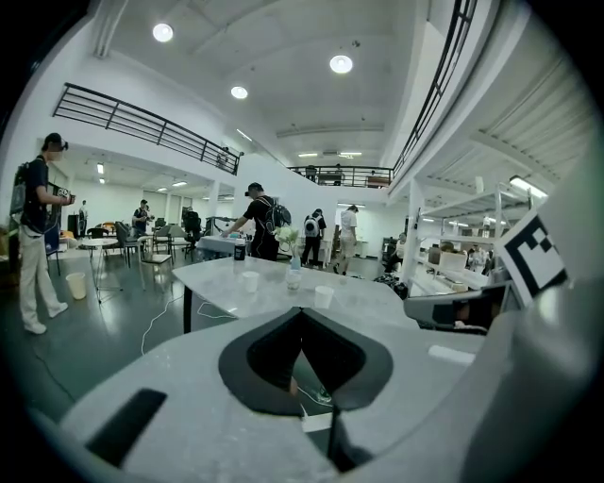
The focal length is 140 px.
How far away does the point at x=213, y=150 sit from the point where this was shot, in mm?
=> The camera is 3774 mm from the point at x=213, y=150.
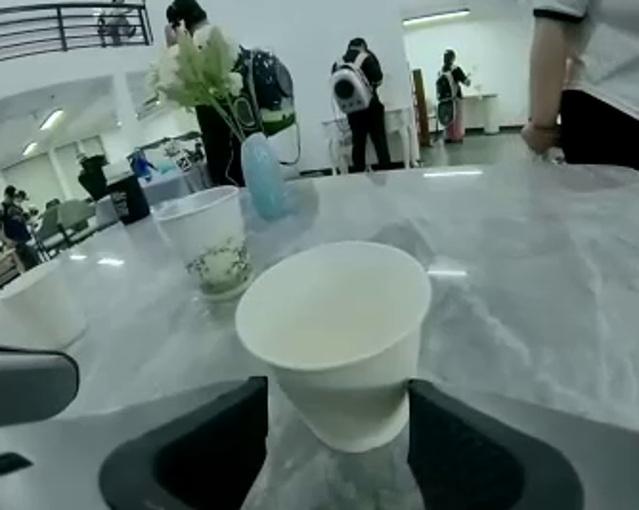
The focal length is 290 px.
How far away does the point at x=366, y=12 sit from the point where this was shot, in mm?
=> The camera is 2701 mm from the point at x=366, y=12.
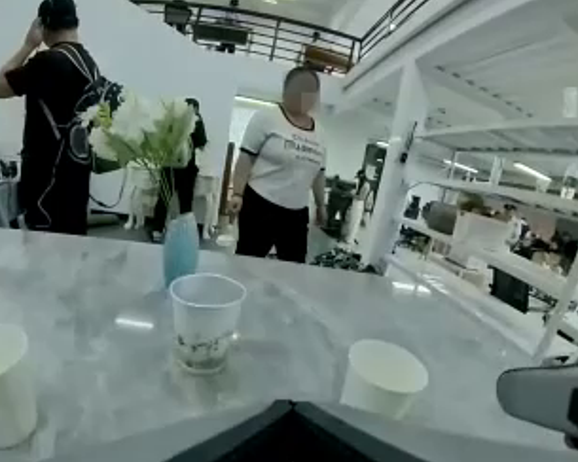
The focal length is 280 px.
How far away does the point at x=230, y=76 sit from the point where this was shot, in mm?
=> The camera is 3472 mm from the point at x=230, y=76.
